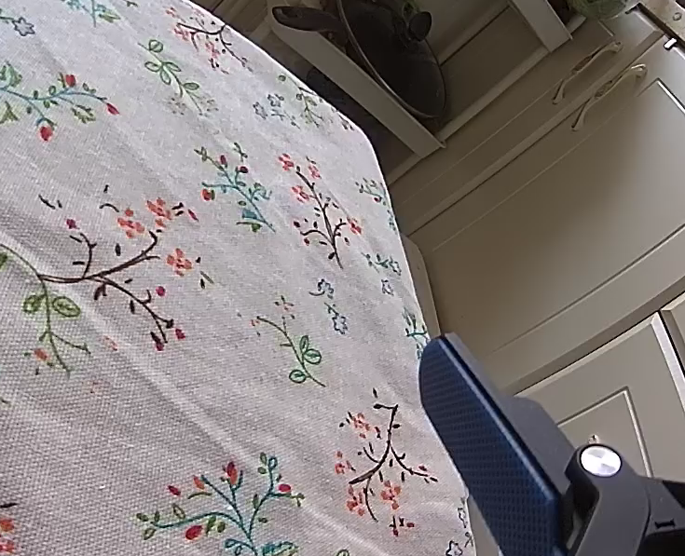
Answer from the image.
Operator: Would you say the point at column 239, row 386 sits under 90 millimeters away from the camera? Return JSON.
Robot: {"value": false}
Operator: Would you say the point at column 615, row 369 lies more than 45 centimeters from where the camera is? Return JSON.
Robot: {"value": true}
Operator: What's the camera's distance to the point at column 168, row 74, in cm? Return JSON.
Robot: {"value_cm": 25.0}
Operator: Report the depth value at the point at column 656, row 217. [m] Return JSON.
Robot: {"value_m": 0.938}
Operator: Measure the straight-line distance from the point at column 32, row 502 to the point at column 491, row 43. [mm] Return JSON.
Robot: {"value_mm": 1359}
